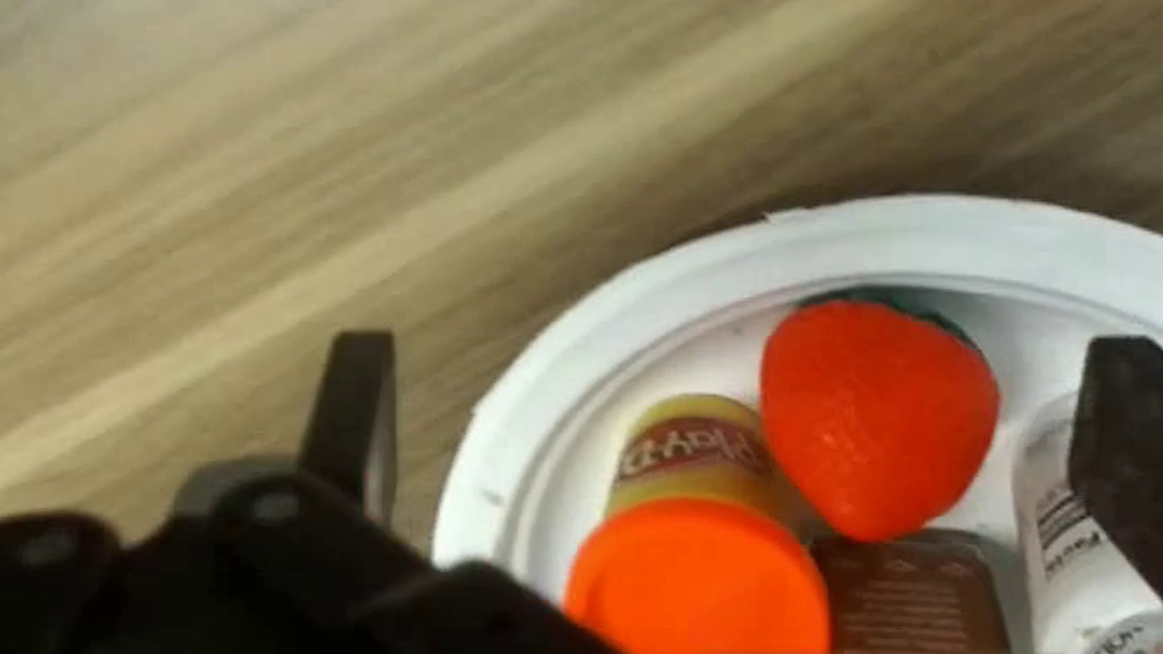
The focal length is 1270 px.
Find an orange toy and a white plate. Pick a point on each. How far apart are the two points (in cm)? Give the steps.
Orange toy: at (877, 381), depth ≈ 24.1 cm
White plate: at (1045, 277), depth ≈ 24.2 cm
Difference across the image ≈ 3.8 cm
Depth difference = 24.2 - 24.1 = 0.1 cm
Distance = √(difference across the image² + depth difference²) = √(3.8² + 0.1²) = 3.8 cm
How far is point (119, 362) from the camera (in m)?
0.317
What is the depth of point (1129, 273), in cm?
23.8
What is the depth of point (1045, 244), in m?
0.239
